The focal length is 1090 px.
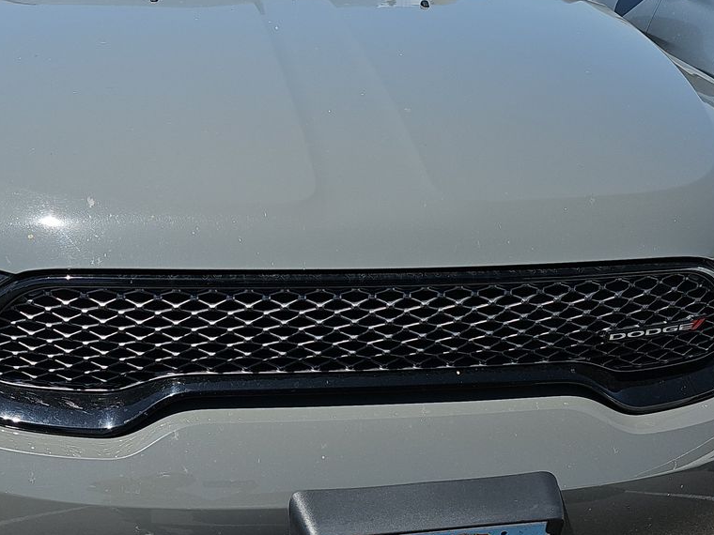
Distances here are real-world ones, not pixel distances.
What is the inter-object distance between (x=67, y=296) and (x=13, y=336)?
0.32 ft

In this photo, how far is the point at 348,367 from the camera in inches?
63.7

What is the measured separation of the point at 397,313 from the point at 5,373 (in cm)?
58

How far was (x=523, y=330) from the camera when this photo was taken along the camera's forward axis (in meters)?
1.68

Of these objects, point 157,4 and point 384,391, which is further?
point 157,4

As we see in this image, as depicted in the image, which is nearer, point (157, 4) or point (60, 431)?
point (60, 431)

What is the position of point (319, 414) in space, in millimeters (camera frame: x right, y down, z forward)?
(-54, 210, 1573)

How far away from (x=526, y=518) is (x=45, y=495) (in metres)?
0.67

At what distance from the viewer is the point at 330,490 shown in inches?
60.2

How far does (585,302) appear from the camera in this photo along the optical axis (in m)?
1.71

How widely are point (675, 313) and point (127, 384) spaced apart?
865mm

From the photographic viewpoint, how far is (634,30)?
8.61 ft

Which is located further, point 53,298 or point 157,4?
point 157,4

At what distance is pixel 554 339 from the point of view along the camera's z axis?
1.70 meters

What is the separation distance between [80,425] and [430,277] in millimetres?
553

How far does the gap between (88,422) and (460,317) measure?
0.57 m

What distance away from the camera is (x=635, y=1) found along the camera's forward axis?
5.28 meters

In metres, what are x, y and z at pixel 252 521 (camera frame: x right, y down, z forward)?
(-0.15, 0.35, 1.52)

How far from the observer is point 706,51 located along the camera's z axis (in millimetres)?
4581

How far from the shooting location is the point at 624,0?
5.37 metres

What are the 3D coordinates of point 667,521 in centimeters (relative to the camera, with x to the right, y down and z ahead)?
(47, 39, 172)
